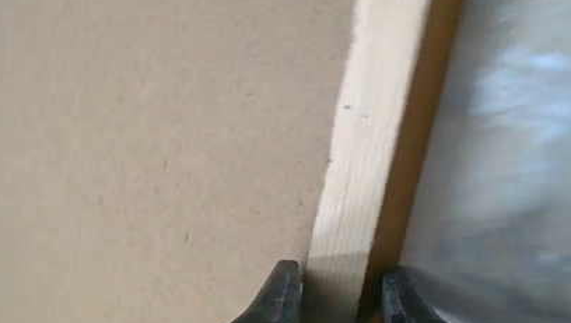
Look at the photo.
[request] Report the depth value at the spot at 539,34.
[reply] 11.7 centimetres
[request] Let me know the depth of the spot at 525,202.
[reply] 12.5 centimetres
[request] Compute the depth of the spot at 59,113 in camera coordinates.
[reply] 19.6 centimetres
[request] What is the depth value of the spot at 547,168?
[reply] 12.1 centimetres
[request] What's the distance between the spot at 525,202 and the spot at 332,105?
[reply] 4.8 centimetres
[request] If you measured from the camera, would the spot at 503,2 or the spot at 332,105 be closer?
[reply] the spot at 503,2
